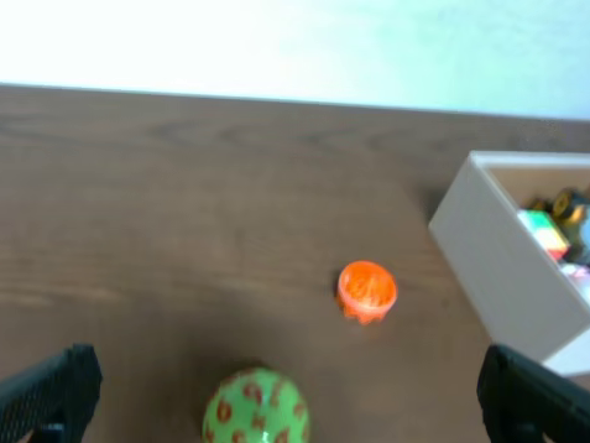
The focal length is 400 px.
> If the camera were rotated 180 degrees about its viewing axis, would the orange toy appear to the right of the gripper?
No
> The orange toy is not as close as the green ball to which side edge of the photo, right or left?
Left
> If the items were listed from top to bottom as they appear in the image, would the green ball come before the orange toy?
No
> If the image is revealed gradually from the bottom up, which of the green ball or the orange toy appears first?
The green ball
